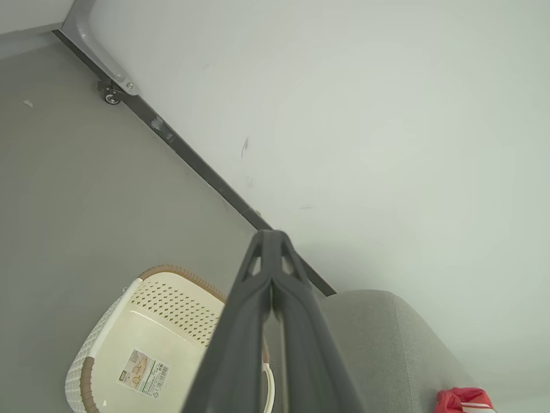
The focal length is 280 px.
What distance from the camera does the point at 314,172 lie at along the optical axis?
85.5 cm

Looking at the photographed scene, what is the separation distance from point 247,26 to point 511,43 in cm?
58.9

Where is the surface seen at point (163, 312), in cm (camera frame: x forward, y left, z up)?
(56.6, 23.2, -22.2)

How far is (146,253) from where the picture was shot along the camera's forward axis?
641 mm

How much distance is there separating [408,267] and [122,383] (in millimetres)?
933

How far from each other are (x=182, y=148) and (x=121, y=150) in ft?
0.630

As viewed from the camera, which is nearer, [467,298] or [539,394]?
[467,298]

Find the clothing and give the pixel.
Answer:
(462,401)

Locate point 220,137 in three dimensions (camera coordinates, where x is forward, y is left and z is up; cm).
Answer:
(84.6, 16.4, 20.5)

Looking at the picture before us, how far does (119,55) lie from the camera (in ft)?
2.474

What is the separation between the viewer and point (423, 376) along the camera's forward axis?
22.62 inches

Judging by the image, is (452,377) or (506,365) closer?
(452,377)

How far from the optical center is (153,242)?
0.670 m

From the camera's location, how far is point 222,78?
0.749 m

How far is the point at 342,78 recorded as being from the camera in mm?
701

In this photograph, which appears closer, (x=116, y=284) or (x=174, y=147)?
(x=116, y=284)

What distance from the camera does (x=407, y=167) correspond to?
0.793 m

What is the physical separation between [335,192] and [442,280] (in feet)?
1.790

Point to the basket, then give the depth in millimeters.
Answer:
[155,338], 550 millimeters

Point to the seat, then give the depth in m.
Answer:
[384,344], 0.628 m
